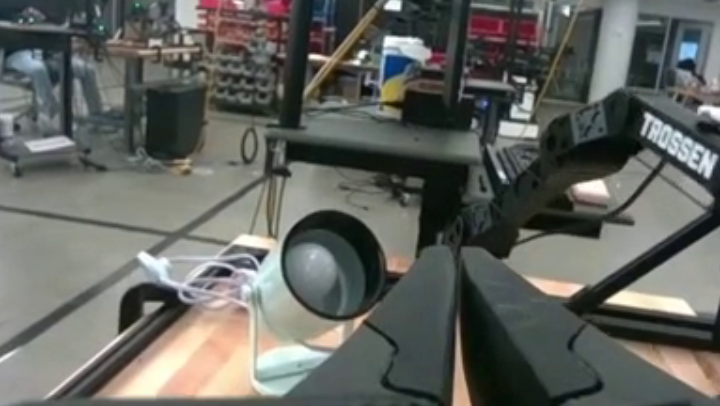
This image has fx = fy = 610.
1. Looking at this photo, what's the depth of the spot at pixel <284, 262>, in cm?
55.4
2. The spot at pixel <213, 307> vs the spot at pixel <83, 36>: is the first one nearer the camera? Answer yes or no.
Yes
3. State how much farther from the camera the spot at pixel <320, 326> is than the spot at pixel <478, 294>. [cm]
47.6
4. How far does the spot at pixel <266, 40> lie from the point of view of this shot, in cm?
437.7
